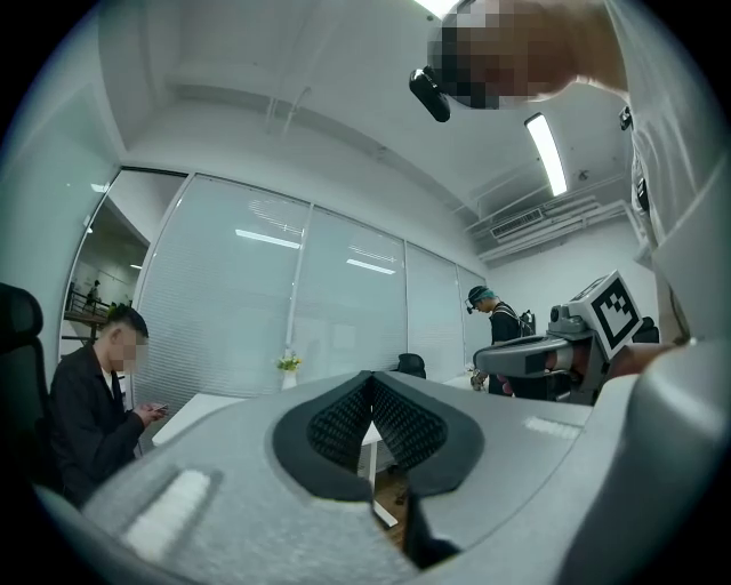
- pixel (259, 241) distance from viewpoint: 1146 mm
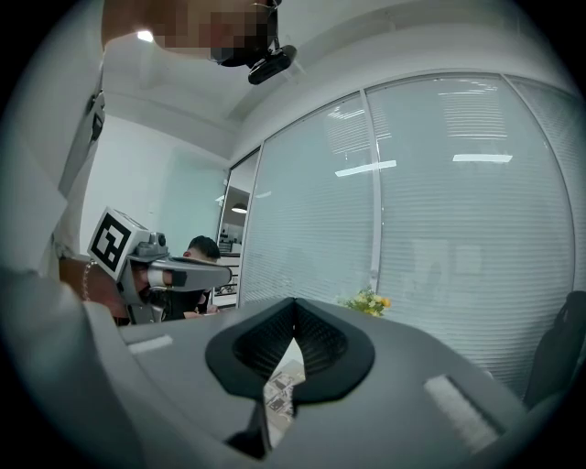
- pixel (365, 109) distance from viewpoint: 662 mm
